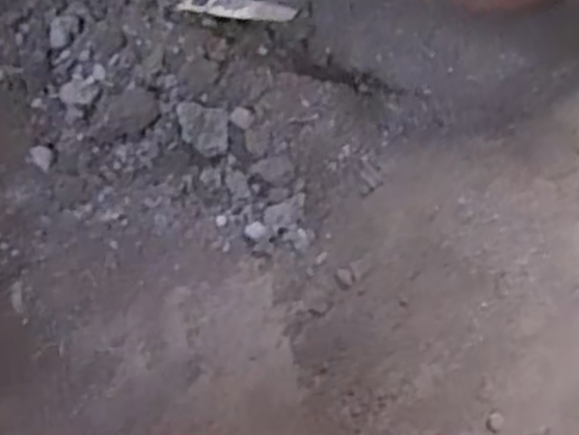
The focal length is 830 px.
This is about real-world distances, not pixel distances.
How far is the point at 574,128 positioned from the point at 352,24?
0.168 metres

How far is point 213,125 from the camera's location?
0.511 m

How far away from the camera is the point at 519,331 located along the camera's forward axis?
1.602 ft

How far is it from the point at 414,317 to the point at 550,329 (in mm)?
81

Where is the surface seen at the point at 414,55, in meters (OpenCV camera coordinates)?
(0.087, -0.113, 0.573)

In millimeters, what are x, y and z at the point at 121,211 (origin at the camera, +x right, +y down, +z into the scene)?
(-104, -4, 513)

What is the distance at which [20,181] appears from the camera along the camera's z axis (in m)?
0.510

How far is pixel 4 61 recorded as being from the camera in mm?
531

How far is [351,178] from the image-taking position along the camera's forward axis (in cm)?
52.9

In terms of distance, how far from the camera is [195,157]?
513 mm

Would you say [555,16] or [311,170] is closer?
[311,170]

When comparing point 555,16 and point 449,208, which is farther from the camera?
point 555,16

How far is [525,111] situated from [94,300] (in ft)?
0.993

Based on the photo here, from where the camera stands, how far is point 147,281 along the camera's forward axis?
0.503 meters

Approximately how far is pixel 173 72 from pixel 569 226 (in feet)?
0.868

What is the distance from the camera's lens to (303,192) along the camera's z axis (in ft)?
1.694

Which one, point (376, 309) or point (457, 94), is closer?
point (376, 309)

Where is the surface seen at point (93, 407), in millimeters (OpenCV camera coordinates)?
(-111, 107, 471)

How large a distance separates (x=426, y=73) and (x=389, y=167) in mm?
79

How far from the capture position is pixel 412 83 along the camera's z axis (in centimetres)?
56.1

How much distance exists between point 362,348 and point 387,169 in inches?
4.74
